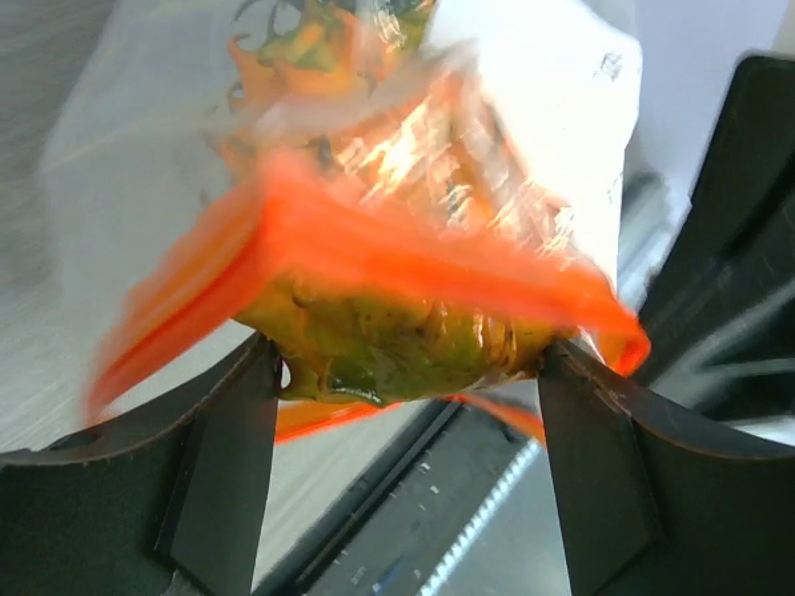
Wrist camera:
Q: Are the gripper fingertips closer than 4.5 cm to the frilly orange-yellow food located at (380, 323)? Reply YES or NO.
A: YES
